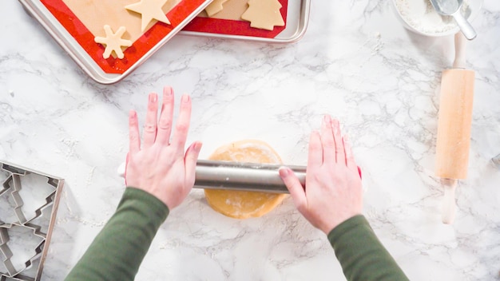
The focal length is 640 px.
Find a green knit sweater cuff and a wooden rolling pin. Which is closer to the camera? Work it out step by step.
Green knit sweater cuff: at (146, 202), depth ≈ 94.3 cm
Wooden rolling pin: at (454, 128), depth ≈ 104.8 cm
Comparison: 94.3 < 104.8
Closer to the camera: green knit sweater cuff
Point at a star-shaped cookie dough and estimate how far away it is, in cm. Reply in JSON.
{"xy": [113, 41], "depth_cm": 103.1}
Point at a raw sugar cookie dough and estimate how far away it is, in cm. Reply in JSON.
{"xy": [244, 198], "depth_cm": 104.0}
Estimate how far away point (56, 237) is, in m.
1.085
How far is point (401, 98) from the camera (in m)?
1.106
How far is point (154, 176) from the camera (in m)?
0.956
